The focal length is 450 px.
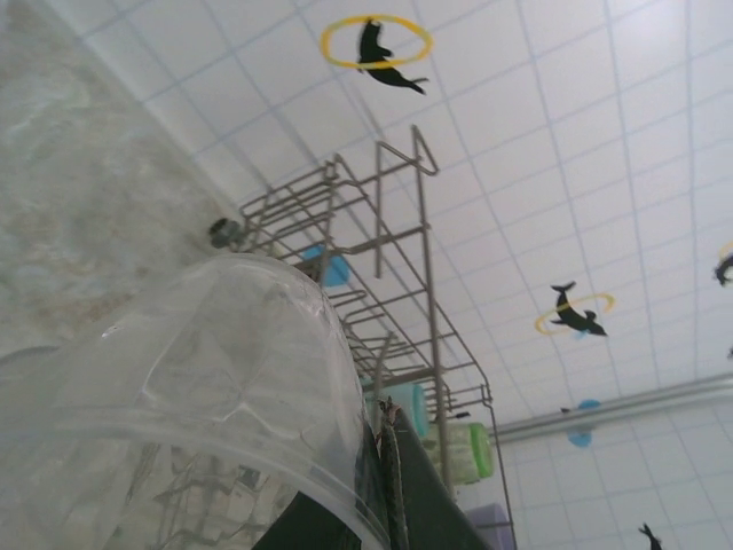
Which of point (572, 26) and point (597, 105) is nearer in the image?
point (572, 26)

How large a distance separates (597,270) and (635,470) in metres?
0.475

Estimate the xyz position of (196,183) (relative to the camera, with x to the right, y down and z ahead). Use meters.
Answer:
(-0.188, -0.104, 0.498)

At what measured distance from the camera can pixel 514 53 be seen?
446 mm

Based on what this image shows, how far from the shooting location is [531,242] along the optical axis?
62.9 cm

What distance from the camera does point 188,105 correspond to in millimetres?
485

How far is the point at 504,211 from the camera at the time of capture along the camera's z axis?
590mm

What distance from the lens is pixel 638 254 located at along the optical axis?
0.647 metres

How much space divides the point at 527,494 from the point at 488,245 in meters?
0.611

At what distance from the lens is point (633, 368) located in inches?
33.91

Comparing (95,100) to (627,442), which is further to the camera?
(627,442)

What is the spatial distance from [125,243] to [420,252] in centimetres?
38.6

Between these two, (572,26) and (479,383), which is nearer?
(572,26)

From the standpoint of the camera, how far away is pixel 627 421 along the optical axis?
3.049 feet

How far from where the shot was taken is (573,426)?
960mm

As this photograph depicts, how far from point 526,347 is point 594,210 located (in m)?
0.311

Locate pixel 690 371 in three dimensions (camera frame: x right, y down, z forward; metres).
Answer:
(0.635, 0.185, 0.867)
